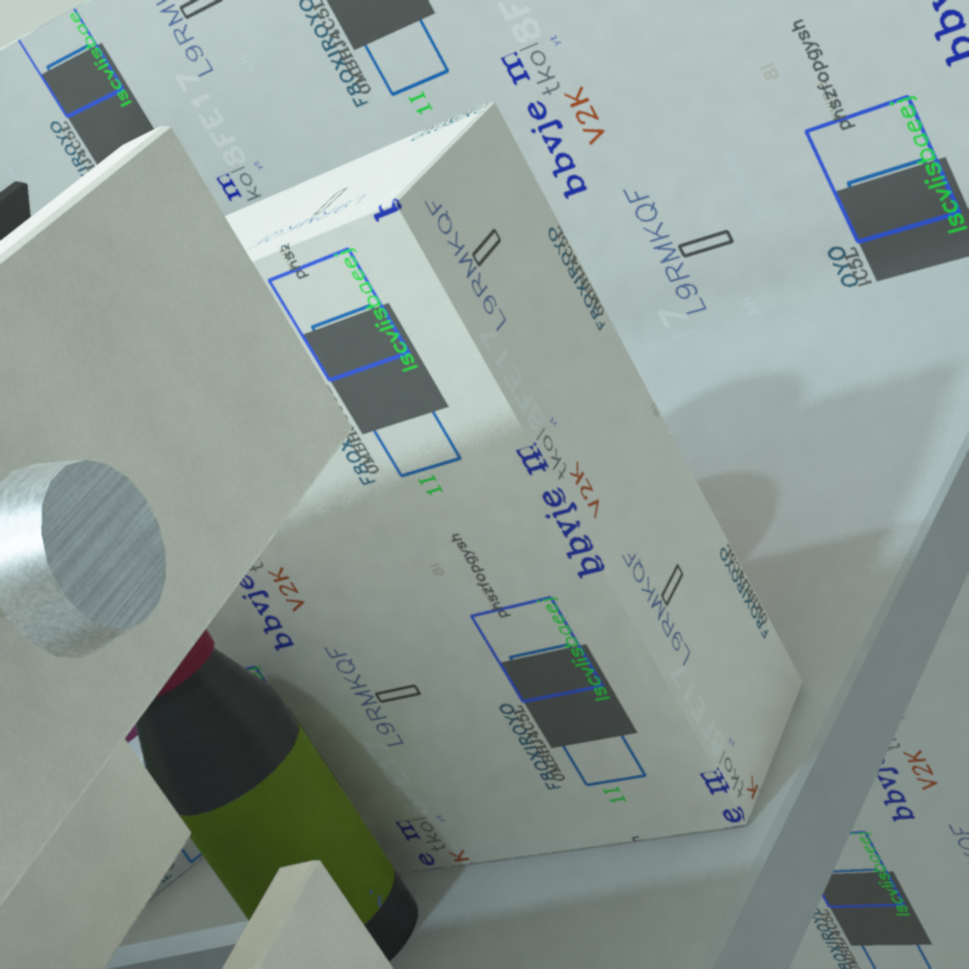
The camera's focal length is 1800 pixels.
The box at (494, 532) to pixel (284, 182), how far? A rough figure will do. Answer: 0.55m
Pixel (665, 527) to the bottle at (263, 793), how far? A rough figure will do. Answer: 0.13m
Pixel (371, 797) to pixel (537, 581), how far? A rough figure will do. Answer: 0.11m
